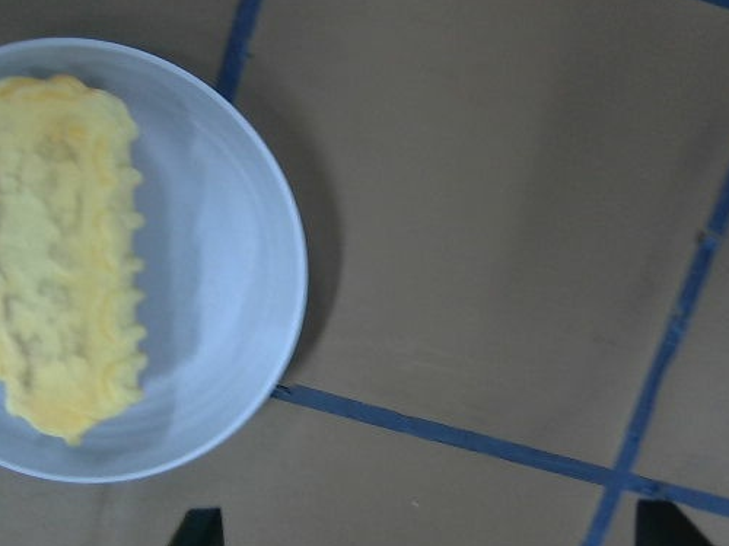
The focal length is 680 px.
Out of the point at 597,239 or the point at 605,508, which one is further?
the point at 605,508

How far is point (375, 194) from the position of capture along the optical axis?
321mm

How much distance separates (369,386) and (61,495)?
0.547 ft

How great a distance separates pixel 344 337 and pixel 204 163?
10.6cm

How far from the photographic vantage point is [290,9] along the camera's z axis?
305 millimetres

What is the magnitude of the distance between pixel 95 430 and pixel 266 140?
16.3 centimetres

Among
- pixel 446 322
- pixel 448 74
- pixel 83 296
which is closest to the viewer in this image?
pixel 83 296

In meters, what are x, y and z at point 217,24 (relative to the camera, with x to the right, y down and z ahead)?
(-0.066, -0.112, 0.306)

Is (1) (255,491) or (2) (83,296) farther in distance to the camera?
(1) (255,491)

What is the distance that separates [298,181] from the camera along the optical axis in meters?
0.319

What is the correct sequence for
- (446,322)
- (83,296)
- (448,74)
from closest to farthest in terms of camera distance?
1. (83,296)
2. (448,74)
3. (446,322)

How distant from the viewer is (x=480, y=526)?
352 mm

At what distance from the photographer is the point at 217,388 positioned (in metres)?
0.325

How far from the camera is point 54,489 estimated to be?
13.64 inches

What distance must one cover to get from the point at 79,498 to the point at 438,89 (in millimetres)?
271

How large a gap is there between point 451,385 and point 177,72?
193 millimetres

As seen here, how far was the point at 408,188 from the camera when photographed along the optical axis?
0.320m

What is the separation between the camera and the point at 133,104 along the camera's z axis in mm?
298

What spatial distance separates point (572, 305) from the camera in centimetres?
33.1

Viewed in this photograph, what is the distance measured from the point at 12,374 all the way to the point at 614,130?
0.288 m

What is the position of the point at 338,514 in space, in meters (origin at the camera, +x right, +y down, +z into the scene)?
(-0.013, 0.125, 0.350)

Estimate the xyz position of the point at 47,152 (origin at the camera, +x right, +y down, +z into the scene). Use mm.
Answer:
(-125, -48, 268)

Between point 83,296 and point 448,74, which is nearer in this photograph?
point 83,296
